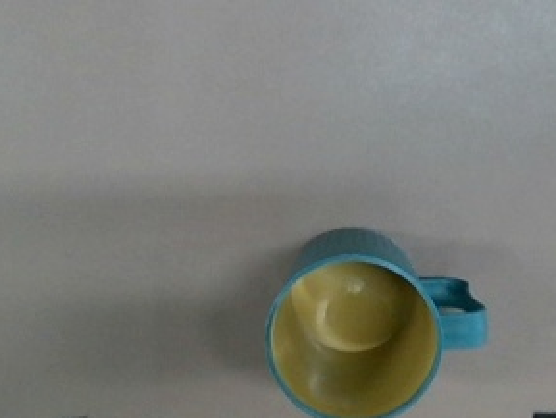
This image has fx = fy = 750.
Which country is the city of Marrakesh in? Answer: Morocco
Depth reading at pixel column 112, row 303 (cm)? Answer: about 45.5 centimetres
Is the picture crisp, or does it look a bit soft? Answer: A bit soft and grainy
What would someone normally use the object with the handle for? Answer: It is normally used for holding and drinking beverages.
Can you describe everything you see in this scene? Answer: A teal mug with a yellow inside sits on a plain greyish surface, seen from above with its handle pointing right. It looks empty, and soft shadows spread across the surface around it. The rest of the surface is mostly bare.
